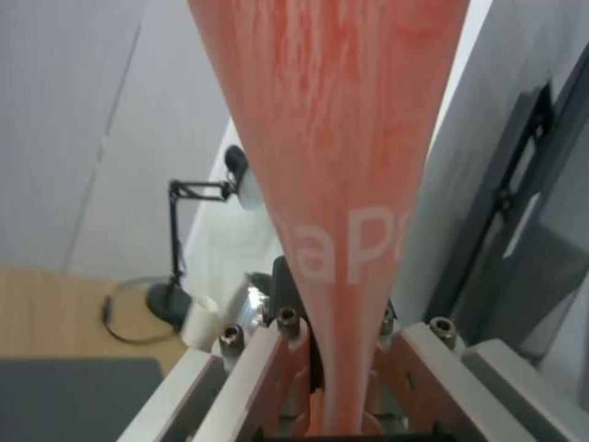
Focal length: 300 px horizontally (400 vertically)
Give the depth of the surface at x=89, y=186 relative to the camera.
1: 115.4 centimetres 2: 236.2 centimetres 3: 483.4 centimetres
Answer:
1
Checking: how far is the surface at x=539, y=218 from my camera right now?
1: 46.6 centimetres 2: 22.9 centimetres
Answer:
1
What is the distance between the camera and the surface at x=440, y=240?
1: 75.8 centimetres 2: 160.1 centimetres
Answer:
1
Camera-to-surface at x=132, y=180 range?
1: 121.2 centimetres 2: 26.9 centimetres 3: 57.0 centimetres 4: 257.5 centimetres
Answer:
1
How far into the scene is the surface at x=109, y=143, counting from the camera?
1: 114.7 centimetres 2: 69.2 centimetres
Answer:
1
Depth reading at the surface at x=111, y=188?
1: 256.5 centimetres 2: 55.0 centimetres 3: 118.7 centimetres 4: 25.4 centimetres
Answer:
3
